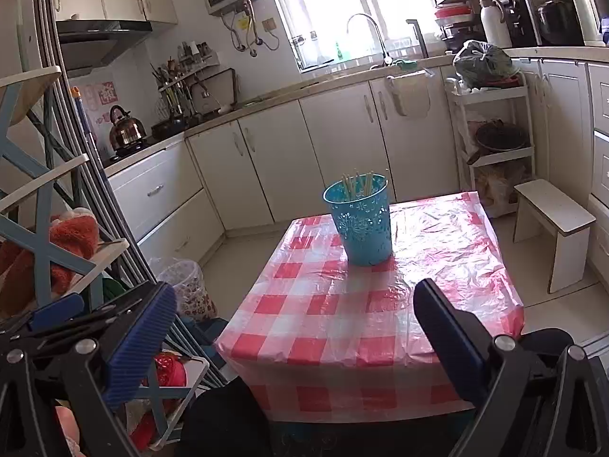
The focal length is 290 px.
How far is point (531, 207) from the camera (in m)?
0.816
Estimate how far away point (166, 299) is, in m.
0.105
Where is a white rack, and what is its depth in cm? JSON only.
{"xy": [457, 102], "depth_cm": 104.6}
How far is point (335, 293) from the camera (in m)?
0.540
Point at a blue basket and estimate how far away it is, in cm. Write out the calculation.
Location: (362, 221)
Endpoints: (335, 227), (389, 216)
Size in the image = sqrt((389 - 335)^2 + (227 - 216)^2) = 55 px
True size: about 10.8 cm
Distance = focal length * true size / size in the image = 290 * 10.8 / 55 = 56.9 cm
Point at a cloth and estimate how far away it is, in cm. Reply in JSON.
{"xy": [325, 340], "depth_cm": 43.2}
